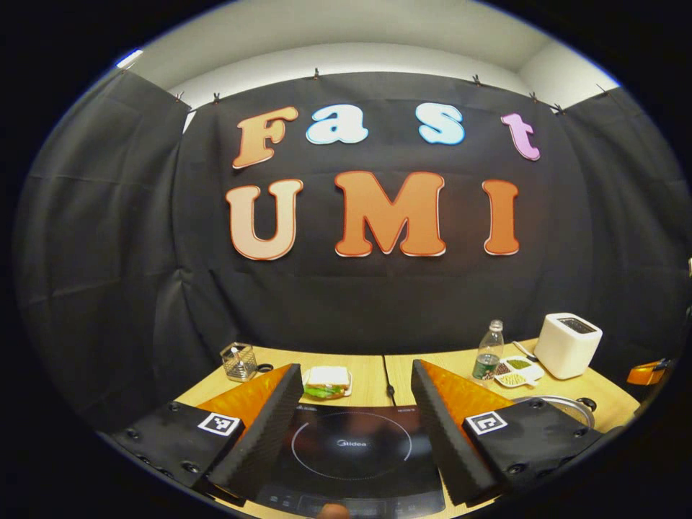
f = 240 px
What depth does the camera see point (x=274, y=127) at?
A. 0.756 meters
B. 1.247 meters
A. 0.756 meters
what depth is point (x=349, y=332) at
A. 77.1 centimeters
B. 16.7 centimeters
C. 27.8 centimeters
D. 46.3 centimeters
A. 77.1 centimeters
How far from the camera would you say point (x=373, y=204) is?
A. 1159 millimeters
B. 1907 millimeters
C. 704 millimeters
C. 704 millimeters
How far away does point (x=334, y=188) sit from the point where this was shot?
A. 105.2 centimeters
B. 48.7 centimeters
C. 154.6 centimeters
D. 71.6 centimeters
D. 71.6 centimeters
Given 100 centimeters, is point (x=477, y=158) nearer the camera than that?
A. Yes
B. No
A. Yes
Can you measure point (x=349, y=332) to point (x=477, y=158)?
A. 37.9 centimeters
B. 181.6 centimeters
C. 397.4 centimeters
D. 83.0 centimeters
D. 83.0 centimeters
